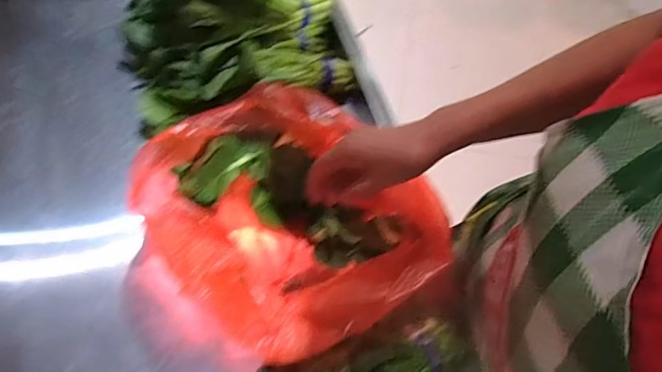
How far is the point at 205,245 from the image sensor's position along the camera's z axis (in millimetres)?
393

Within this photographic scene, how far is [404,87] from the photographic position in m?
1.82

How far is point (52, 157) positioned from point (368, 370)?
0.47 metres

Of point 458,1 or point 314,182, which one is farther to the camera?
point 458,1

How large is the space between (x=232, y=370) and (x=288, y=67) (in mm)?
433

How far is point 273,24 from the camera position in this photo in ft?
2.16

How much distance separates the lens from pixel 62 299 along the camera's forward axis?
468 millimetres

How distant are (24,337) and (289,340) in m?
0.28

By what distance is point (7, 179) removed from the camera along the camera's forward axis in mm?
529

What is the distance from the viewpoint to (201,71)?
1.946 ft

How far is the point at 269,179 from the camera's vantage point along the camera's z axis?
0.57m

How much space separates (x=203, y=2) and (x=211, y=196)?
0.855 feet

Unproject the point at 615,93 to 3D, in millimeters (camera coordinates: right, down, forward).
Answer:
(155, -50, 237)

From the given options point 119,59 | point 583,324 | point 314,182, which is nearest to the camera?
point 583,324

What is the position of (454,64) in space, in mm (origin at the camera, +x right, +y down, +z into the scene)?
(512, -500, 1784)

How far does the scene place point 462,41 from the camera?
1.79 metres

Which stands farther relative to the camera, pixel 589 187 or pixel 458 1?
pixel 458 1

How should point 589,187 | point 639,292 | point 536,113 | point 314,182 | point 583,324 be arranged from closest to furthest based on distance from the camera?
point 639,292 → point 583,324 → point 589,187 → point 536,113 → point 314,182

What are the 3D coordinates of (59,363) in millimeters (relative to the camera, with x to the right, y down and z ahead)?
(-287, 187, 447)

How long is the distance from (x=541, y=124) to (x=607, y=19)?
5.467 feet

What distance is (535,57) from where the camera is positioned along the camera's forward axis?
1791 mm

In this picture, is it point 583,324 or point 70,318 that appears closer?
point 583,324

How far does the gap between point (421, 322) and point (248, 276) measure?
232mm
